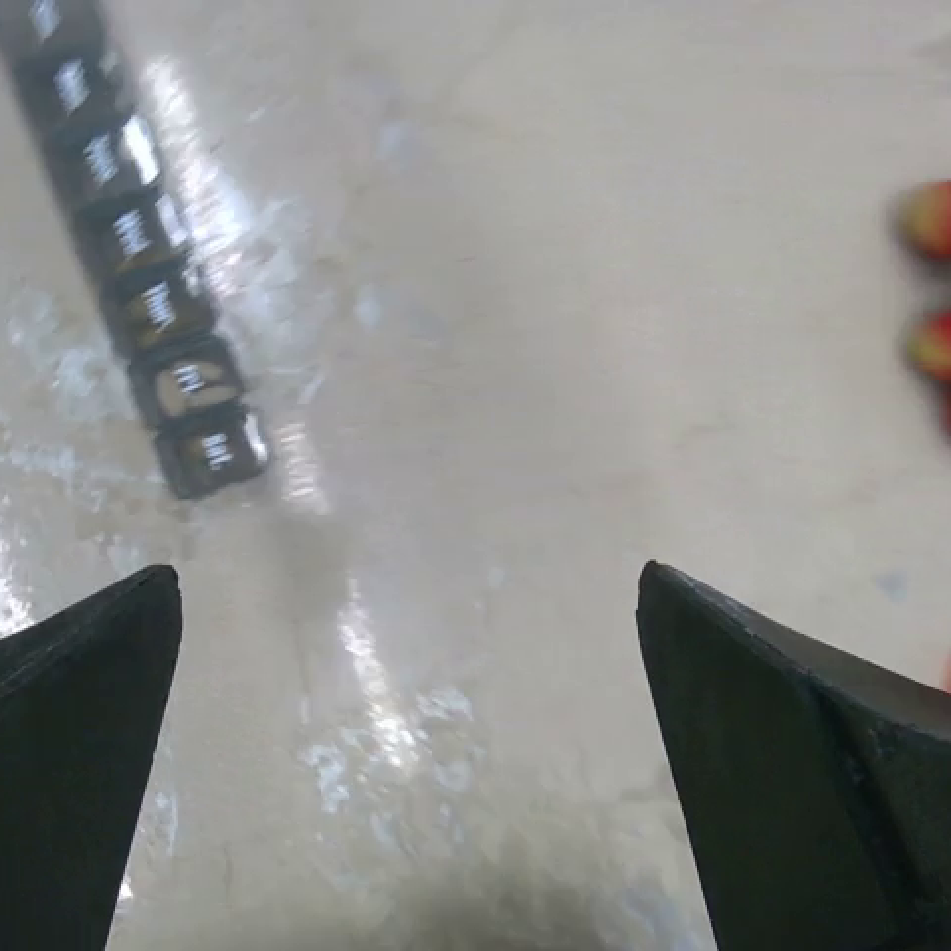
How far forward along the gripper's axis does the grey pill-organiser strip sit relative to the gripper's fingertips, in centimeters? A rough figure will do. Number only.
18
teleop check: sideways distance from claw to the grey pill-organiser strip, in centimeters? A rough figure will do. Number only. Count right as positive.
-11
